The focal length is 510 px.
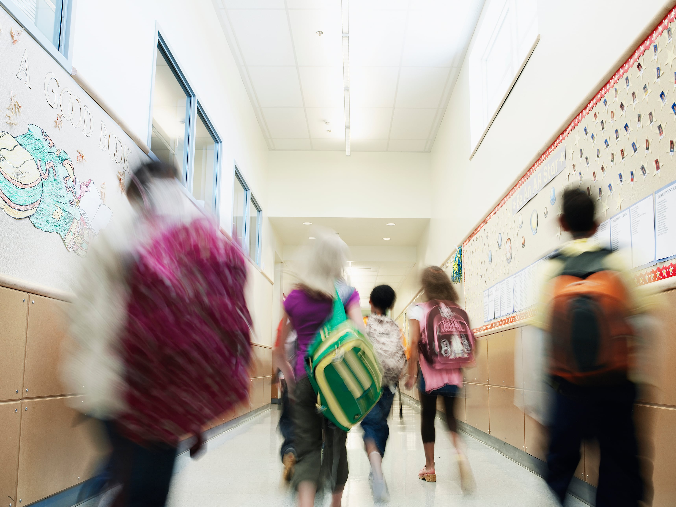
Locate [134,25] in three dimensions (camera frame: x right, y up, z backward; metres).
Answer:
(-1.42, 1.59, -3.65)

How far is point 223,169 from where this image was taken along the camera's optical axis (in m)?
6.44

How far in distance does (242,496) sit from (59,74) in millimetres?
2433

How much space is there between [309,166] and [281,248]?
9.26 ft

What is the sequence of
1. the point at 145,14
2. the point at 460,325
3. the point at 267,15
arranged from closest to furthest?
the point at 460,325 → the point at 145,14 → the point at 267,15

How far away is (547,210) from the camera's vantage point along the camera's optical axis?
11.9ft

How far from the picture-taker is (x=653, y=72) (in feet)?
7.45

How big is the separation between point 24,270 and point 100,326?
1.52 m

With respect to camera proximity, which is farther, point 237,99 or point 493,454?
point 237,99

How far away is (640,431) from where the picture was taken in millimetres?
1424

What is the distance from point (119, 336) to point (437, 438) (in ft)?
15.2

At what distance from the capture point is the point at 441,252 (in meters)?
8.49

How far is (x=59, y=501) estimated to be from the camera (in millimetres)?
2525

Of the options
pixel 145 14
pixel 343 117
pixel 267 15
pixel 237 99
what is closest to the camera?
pixel 145 14

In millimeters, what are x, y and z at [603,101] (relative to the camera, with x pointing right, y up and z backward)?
(1465, 840, -2777)

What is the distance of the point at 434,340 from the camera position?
300cm

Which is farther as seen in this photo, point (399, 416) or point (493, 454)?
point (399, 416)

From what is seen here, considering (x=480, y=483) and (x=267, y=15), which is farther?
(x=267, y=15)

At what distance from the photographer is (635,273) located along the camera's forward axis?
2.39m

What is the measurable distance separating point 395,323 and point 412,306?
33 centimetres

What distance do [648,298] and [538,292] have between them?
1.05ft

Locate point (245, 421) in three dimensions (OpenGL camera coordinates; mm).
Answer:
(-1278, -2316, -7155)

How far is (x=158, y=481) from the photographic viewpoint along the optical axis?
1.18 meters
